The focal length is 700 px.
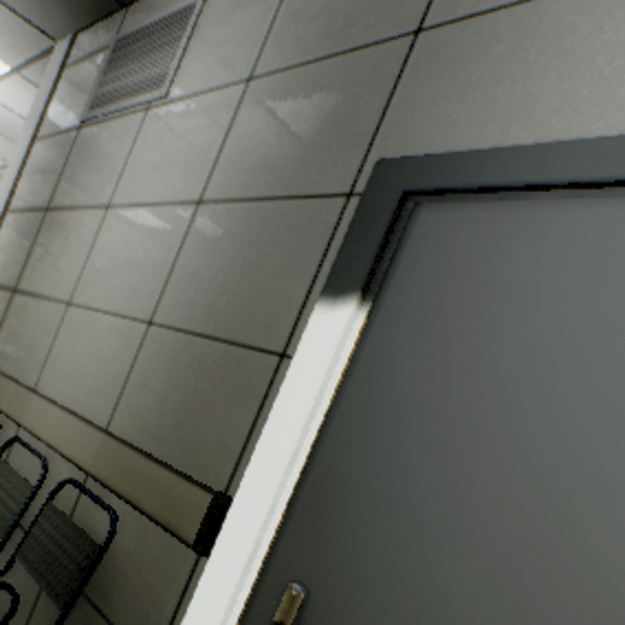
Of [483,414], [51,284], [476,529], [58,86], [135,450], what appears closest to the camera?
[476,529]

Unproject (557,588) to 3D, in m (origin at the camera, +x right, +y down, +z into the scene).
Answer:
(0.43, 0.49, 1.23)

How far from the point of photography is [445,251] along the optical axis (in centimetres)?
177

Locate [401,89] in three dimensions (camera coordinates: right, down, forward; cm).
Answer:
(23, -59, 217)

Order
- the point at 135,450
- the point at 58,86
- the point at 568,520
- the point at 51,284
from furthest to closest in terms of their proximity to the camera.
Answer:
the point at 58,86
the point at 51,284
the point at 135,450
the point at 568,520

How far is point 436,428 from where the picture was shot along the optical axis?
155cm

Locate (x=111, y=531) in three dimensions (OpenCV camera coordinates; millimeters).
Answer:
(-665, 724, 2174)

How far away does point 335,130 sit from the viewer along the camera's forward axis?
91.1 inches

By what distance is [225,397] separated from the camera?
2136 mm

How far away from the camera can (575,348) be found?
56.2 inches

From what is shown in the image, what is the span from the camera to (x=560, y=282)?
152 cm

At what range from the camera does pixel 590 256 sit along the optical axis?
59.1 inches

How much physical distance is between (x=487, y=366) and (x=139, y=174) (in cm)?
217

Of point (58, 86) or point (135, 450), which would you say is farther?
point (58, 86)

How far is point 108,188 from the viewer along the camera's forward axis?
3.44m

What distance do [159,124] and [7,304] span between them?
4.62 feet

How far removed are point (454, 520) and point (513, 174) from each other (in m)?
0.78

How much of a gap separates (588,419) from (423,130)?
0.97m

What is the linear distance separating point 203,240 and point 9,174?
2681 mm

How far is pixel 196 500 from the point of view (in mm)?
1940

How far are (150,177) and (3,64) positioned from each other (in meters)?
3.33

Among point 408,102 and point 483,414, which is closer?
point 483,414
